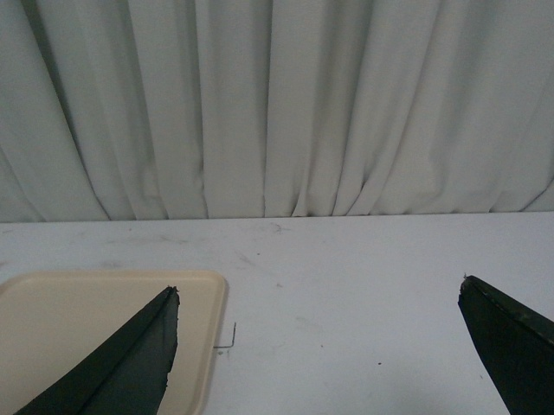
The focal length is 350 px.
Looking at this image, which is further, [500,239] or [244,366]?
[500,239]

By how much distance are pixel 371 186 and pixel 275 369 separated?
1.124 ft

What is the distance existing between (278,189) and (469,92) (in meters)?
0.325

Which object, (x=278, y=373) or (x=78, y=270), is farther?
(x=78, y=270)

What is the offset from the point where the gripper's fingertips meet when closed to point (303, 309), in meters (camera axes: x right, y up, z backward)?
(0.026, -0.104, -0.346)

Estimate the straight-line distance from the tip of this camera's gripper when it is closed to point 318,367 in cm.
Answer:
31.3

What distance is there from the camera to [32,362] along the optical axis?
37.5cm

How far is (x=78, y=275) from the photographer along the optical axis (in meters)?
0.496

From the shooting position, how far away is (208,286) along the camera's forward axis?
0.479 metres

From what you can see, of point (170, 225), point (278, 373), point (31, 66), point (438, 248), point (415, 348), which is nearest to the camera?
point (278, 373)

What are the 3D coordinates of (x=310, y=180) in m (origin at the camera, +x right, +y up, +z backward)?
(0.056, 0.053, -0.583)

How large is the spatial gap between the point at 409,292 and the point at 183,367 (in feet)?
1.002

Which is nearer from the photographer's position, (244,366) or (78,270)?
(244,366)

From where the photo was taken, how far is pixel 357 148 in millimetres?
534

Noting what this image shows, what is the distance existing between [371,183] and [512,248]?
24.8cm

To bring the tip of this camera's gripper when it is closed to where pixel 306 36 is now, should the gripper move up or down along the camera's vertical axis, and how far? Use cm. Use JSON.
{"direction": "up", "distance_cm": 24.5}

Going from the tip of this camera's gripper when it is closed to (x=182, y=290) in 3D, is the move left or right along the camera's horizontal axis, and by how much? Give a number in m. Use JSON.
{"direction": "left", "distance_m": 0.138}

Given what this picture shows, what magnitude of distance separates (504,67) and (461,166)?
6.25 inches

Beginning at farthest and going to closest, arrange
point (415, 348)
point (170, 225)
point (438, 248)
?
point (170, 225) → point (438, 248) → point (415, 348)

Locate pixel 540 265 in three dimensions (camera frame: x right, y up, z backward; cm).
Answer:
(39.9, -8.2, -51.7)

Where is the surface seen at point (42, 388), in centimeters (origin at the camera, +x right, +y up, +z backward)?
(-23.9, -18.0, -34.7)

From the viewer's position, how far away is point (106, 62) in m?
0.447

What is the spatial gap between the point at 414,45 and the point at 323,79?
12.4 cm

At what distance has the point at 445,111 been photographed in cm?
52.3

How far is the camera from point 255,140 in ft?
1.734

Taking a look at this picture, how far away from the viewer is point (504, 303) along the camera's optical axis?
83 millimetres

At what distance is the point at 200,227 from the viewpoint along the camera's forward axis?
0.610 meters
